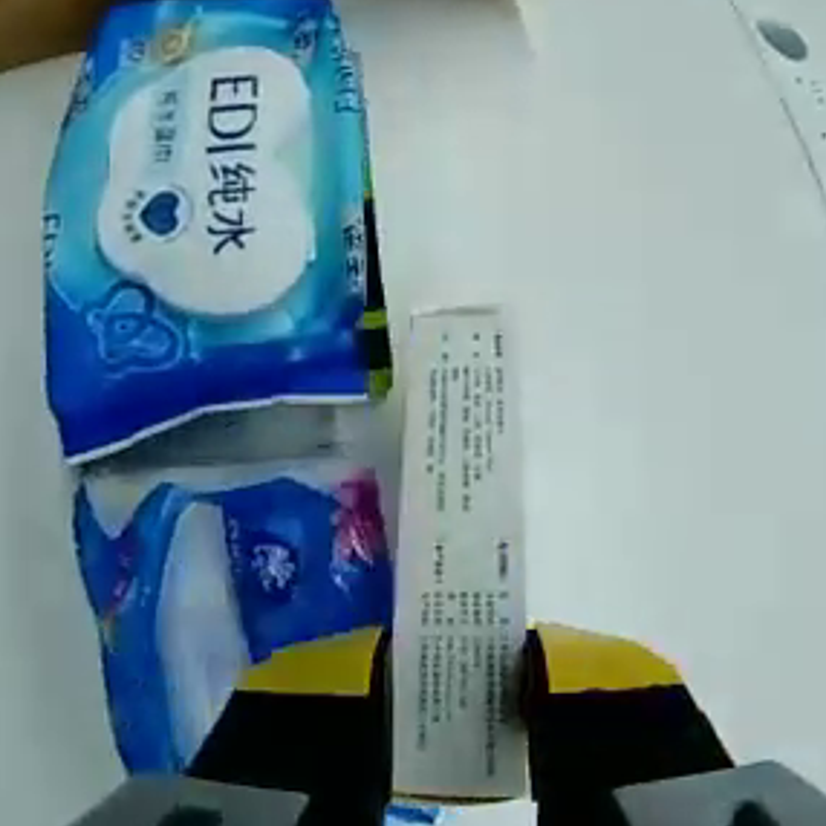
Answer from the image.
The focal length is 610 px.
Question: In a selfie-style mirrored version of this photo, is the blue soft wipes packs on the left side?
1. no 2. yes
Answer: 1

Question: With the camera held level facing north, which way from centre lies the blue soft wipes packs, west or east?
1. west 2. east
Answer: 1

